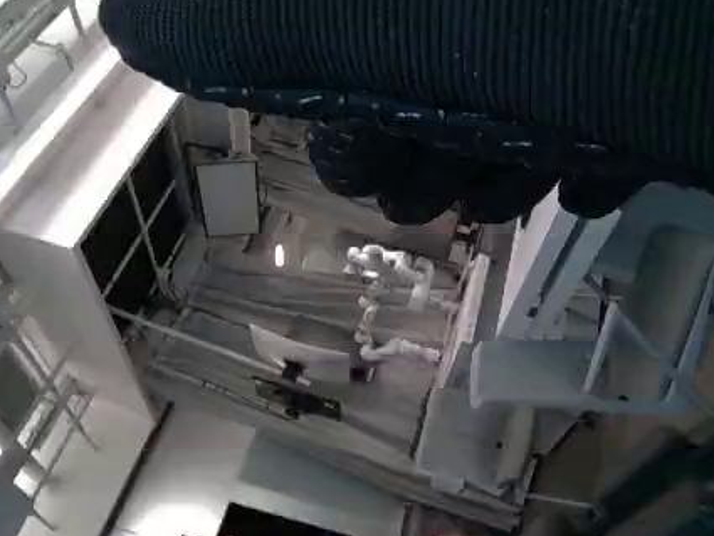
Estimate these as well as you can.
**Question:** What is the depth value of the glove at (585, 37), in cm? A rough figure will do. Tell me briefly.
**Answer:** The glove at (585, 37) appears at a camera distance of 8 cm.

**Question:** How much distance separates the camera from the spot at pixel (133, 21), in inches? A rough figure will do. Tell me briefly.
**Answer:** The z-distance from the camera to the spot at pixel (133, 21) is 4 in.

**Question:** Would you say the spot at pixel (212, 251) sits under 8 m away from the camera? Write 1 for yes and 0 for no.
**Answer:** 1

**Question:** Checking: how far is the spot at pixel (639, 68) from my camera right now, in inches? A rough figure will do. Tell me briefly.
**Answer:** The spot at pixel (639, 68) is at a depth of 3 in.

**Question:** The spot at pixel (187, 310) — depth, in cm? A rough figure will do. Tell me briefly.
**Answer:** Looking through the camera, the spot at pixel (187, 310) is about 421 cm away.

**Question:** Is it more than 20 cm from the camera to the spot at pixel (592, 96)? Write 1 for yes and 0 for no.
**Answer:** 0

